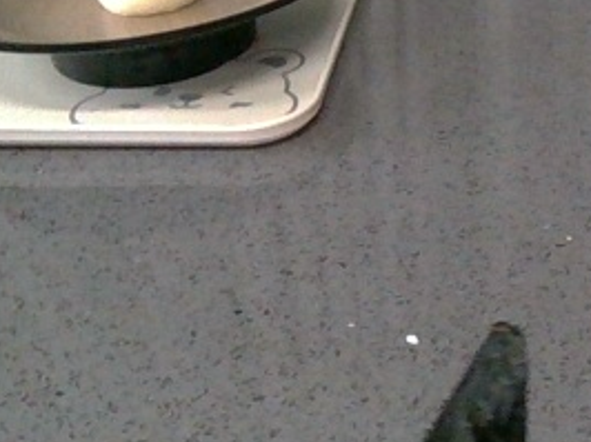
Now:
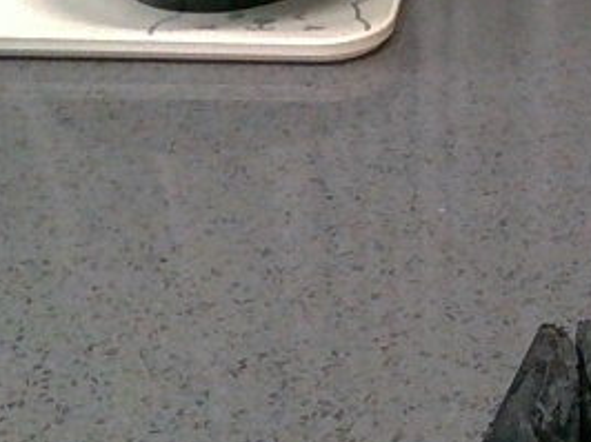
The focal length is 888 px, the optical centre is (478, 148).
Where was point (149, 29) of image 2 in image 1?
[72, 110]
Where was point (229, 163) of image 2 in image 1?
[139, 271]
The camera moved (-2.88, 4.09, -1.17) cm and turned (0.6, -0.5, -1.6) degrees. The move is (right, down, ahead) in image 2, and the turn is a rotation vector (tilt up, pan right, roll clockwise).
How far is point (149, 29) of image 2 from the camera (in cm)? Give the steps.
Match in image 1: (72, 110)
Lens distortion: small
With the camera's turn undone = (72, 110) rotated by (-0.6, 0.5, 1.6) degrees = (83, 108)
Parallax in y = 108 - 29 = 79 px
Pixels from centre = 108 - 148 = -40 px
Depth = (focal length * move down - pixels from centre * move ahead) / parallax = (888 * 4.09 - (-40) * (-1.17)) / 79 = (3631.92 - 46.8) / 79 = 3585.12 / 79 = 45.4 cm
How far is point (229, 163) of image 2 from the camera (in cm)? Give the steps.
Match in image 1: (139, 271)
Lens distortion: small
With the camera's turn undone = (139, 271) rotated by (-0.6, 0.5, 1.6) degrees = (144, 271)
Parallax in y = 271 - 163 = 108 px
Pixels from centre = 271 - 148 = 123 px
Depth = (focal length * move down - pixels from centre * move ahead) / parallax = (888 * 4.09 - 123 * (-1.17)) / 108 = (3631.92 - (-143.91)) / 108 = 3775.83 / 108 = 35.0 cm
